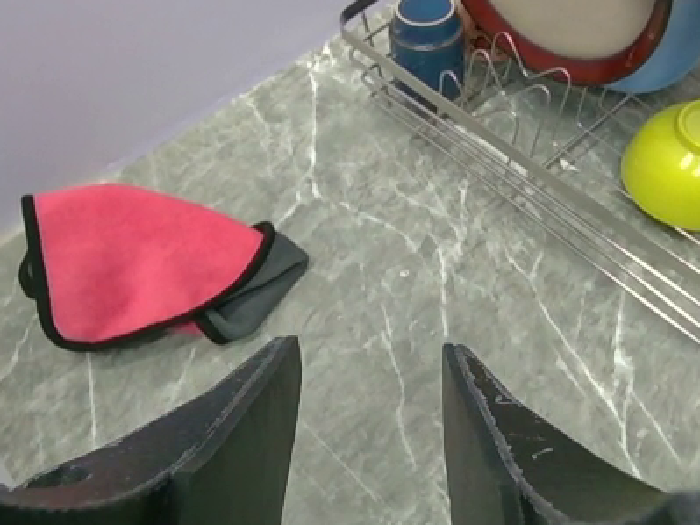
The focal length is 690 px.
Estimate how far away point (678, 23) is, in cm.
54.0
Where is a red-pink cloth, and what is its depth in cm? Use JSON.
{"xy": [128, 260], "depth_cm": 54.6}
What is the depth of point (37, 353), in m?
0.550
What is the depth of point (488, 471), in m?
0.081
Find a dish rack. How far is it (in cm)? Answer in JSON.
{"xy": [537, 137], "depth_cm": 62.6}
